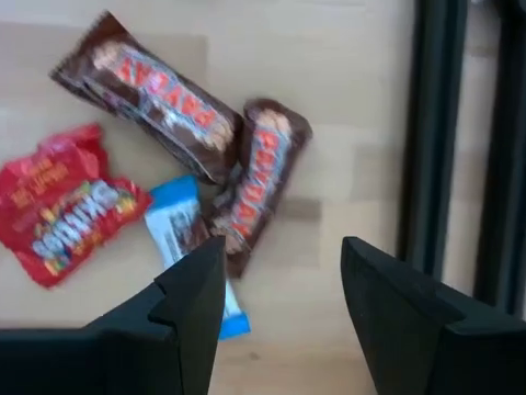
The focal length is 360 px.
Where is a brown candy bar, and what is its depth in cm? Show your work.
Pixel: (111, 72)
Opposite edges: (79, 44), (232, 164)
Size in the image = sqrt((232 - 79)^2 + (164 - 44)^2) = 194 px
Real size ≈ 9.5 cm
Depth = focal length * real size / size in the image = 360 * 9.5 / 194 = 17.6 cm
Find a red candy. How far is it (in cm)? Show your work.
Pixel: (53, 206)
Opposite edges: (4, 245), (106, 164)
Size in the image = sqrt((106 - 4)^2 + (245 - 164)^2) = 130 px
Real size ≈ 7.2 cm
Depth = focal length * real size / size in the image = 360 * 7.2 / 130 = 19.9 cm
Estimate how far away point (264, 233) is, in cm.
20.9
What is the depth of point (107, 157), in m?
0.195
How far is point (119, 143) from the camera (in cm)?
19.5
